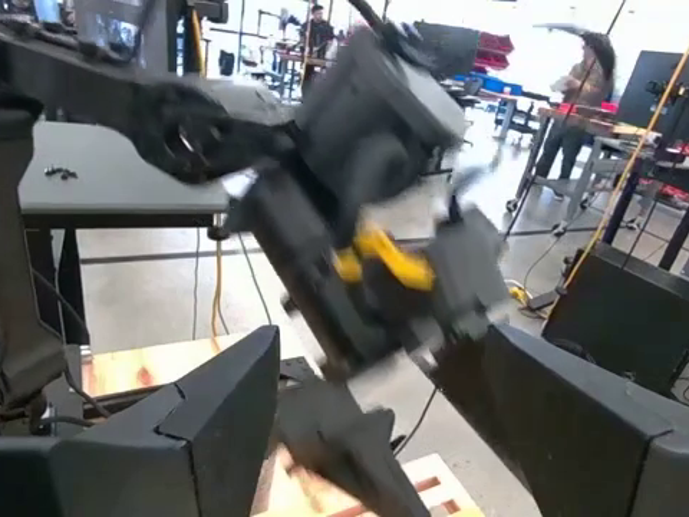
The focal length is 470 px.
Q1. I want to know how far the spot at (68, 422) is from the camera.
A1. The spot at (68, 422) sits about 0.6 m away.

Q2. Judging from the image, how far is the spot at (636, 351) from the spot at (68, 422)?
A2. That's roughly 2.3 m.

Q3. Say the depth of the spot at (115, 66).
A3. About 0.3 m.

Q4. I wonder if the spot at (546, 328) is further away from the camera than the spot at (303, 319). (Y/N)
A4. Y.

